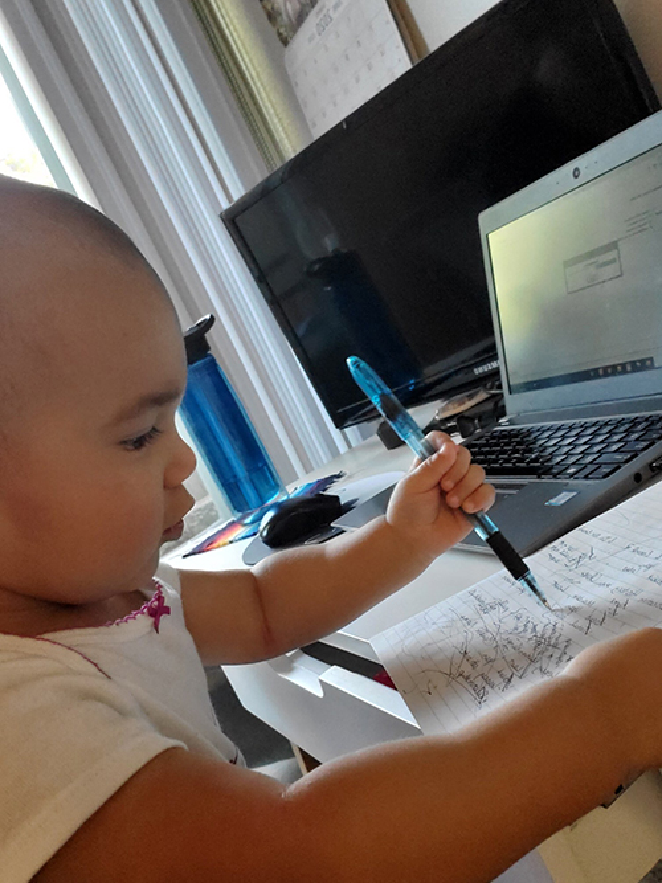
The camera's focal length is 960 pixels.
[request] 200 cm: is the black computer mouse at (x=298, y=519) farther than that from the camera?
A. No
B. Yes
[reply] A
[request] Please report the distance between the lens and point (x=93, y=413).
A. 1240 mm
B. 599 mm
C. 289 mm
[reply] B
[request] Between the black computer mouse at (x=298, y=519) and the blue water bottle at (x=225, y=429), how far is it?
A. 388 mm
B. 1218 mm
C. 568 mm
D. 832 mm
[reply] A
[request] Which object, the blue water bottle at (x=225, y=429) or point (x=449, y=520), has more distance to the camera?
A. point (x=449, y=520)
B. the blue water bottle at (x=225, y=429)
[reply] B
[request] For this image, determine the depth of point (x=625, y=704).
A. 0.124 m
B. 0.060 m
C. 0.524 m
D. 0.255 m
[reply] C
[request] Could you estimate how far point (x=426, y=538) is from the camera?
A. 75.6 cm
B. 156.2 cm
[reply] A
